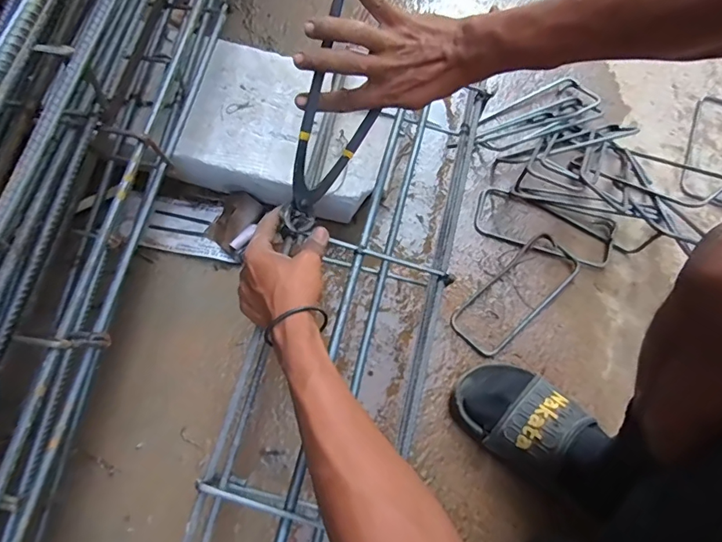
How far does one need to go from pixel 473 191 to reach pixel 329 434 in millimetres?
460

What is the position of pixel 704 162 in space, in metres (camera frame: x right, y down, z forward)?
(0.518, -0.163, 0.701)

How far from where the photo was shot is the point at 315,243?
459mm

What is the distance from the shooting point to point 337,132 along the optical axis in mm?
594

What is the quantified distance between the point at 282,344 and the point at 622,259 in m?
0.511

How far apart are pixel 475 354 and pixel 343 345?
0.172 meters

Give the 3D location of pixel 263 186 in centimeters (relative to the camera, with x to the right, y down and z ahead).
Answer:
(-12.6, -10.9, 59.2)

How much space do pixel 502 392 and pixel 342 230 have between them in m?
0.295

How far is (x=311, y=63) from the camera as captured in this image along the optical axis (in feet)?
1.311

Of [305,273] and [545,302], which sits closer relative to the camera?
[305,273]

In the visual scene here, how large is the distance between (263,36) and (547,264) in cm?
56.8

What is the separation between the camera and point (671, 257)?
0.642 m

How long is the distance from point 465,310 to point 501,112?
323 mm

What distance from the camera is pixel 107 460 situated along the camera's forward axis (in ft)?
1.742

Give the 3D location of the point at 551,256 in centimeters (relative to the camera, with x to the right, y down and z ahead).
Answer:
(26.4, -2.0, 63.9)

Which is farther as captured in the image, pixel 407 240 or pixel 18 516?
pixel 407 240

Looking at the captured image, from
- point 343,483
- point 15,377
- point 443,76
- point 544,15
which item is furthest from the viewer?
point 15,377

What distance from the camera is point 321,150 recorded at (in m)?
0.588

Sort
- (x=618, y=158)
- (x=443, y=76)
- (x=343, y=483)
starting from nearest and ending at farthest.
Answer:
(x=343, y=483) → (x=443, y=76) → (x=618, y=158)

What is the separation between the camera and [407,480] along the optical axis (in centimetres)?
30.7

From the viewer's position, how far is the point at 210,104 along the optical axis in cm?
60.6

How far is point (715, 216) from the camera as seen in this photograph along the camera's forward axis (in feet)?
2.185

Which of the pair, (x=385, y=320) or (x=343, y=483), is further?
(x=385, y=320)
